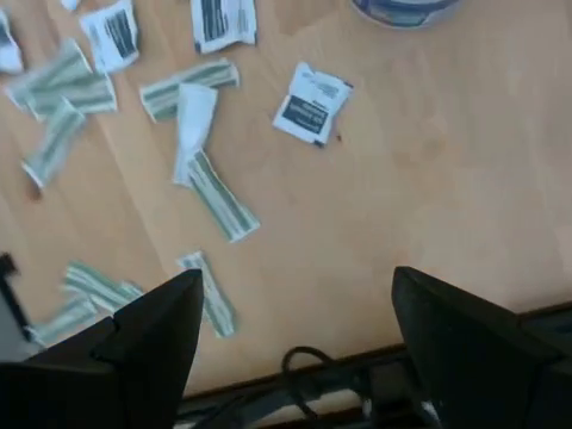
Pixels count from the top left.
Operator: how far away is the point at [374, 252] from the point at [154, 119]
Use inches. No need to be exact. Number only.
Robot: 9
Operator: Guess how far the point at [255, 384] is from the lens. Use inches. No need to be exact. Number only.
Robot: 15
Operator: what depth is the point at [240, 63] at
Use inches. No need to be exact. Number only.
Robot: 13
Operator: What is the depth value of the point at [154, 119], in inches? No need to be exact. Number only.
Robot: 13
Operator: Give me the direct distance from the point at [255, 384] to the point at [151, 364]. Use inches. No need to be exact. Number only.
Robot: 13
